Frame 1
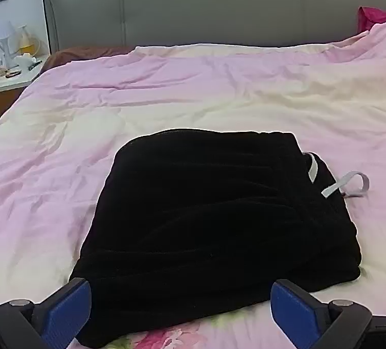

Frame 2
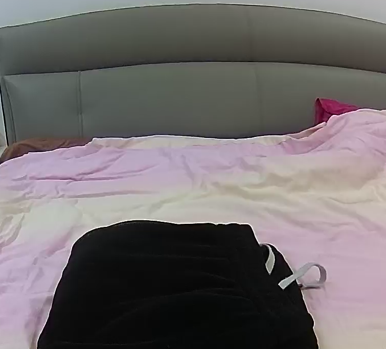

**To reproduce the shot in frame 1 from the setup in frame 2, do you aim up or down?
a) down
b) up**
a

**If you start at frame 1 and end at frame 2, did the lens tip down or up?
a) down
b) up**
b

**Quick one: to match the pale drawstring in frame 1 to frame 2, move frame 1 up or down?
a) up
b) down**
b

